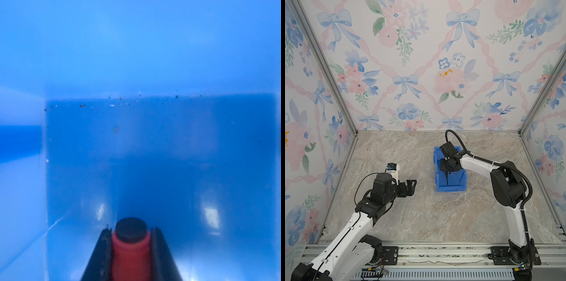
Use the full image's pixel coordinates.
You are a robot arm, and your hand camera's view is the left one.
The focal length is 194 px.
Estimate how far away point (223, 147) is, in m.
0.098
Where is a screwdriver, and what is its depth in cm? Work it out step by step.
Pixel: (130, 259)
Edge pixels: (112, 260), (150, 260)
Span in pixels = 150 − 112 = 38 px
Actual span ≈ 1.4 cm
Depth = focal length × actual span ÷ span in pixels = 194 × 1.4 ÷ 38 = 7.1 cm
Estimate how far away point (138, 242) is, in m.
0.081
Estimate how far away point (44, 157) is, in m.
0.111
